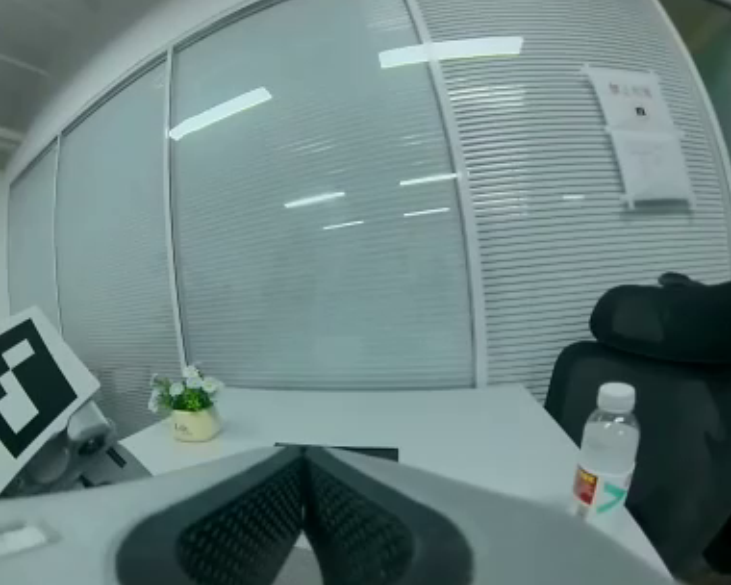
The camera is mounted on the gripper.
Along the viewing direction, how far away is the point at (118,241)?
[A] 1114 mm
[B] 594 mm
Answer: A
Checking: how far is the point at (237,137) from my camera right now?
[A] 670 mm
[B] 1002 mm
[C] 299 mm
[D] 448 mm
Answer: B
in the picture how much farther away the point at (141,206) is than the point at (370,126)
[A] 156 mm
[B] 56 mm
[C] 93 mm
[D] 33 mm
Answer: A
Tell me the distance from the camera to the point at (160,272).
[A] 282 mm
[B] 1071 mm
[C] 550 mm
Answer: B
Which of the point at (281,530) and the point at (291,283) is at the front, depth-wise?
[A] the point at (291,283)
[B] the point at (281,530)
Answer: B
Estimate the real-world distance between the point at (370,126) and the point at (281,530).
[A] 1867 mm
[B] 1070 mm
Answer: B
